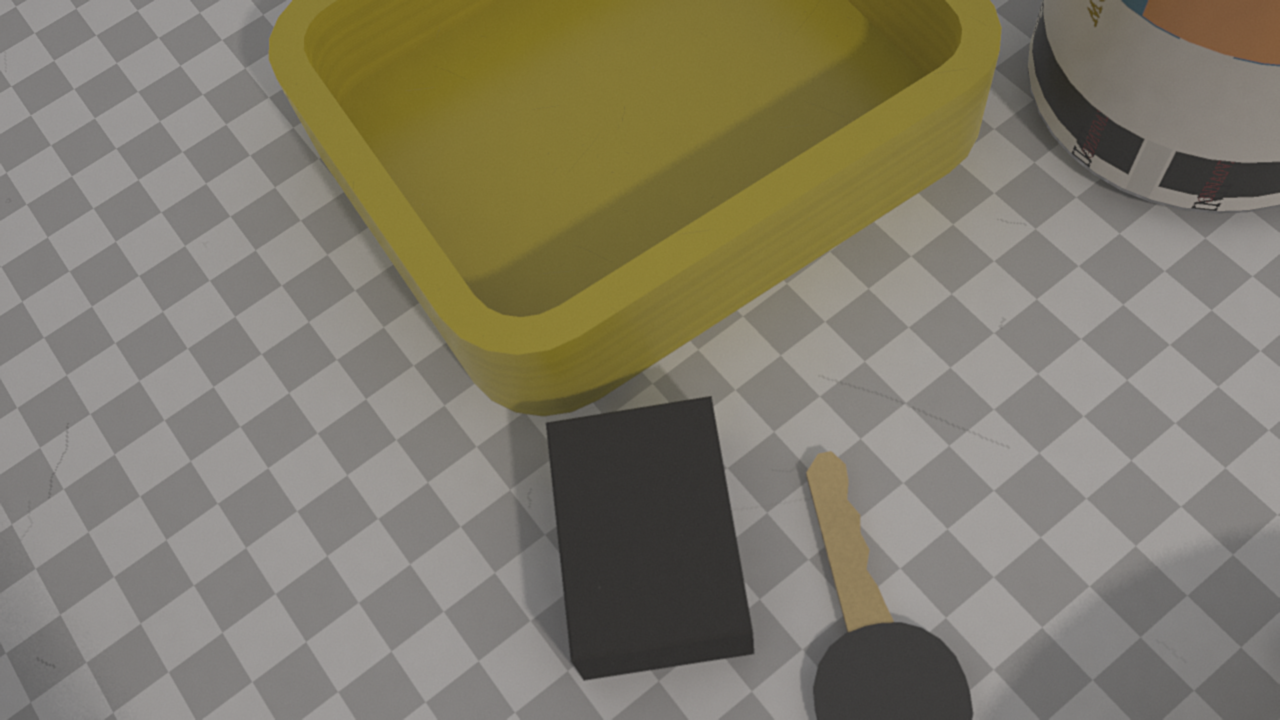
Relative to the camera, the tray at pixel (623,157) sits at a depth of 246 millimeters.
The estimated depth of the block at pixel (647,540) from the camera is 196 millimeters.
The surface at (187,53) has a depth from the camera of 274 millimeters.
Taking depth into account, the tray at pixel (623,157) and the block at pixel (647,540) are 86 millimeters apart.
In this image, the depth of the surface at (645,211) is roughly 239 millimeters.
Seen from the camera, the surface at (500,233) lies at a depth of 240 millimeters.
